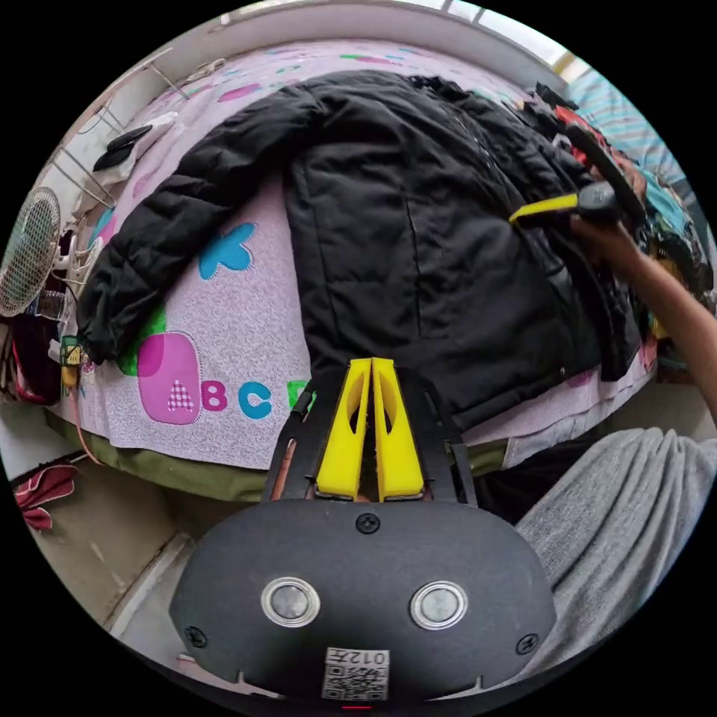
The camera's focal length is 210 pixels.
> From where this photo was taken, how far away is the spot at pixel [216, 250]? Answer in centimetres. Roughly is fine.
18 cm
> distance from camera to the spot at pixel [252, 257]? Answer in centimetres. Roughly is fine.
18 cm
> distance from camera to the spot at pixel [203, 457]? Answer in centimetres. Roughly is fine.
18 cm
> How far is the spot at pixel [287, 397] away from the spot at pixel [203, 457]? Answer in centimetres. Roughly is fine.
13 cm
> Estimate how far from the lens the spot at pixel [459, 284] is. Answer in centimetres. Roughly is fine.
19 cm
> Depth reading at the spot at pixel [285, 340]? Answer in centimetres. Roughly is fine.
19 cm
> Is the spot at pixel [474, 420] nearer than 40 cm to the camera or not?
yes
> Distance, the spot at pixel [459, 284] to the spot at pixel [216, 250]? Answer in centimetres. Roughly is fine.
26 cm
